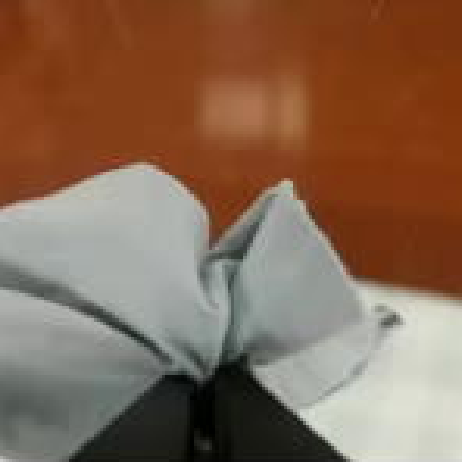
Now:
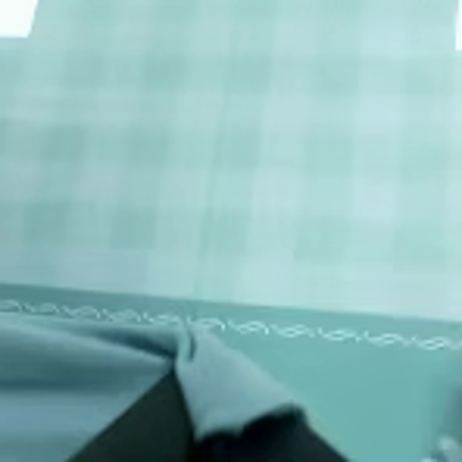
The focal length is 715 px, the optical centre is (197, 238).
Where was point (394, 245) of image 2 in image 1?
out of view
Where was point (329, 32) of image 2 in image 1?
[461, 382]
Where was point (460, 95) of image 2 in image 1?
out of view
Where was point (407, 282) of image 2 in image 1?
out of view
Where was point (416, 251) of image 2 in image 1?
out of view
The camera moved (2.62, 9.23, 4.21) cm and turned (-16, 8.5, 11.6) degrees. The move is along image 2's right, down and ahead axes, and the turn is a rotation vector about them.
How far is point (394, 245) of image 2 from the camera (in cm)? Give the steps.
Same point in image 1: out of view, so can't triangulate
Depth by eye ~ 58.6 cm
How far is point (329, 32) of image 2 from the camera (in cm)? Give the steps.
Same point in image 1: (461, 382)
Lens distortion: small
With the camera's turn undone = (461, 382) rotated by (16, -8.5, -11.6) degrees = (347, 137)
Parallax in y = 137 - 32 = 105 px
Pixels from centre = 137 - 238 = -101 px
Depth = (focal length * move down - pixels from centre * move ahead) / parallax = (715 * 9.23 - (-101) * 4.21) / 105 = (6599.45 - (-425.21)) / 105 = 7024.66 / 105 = 66.9 cm
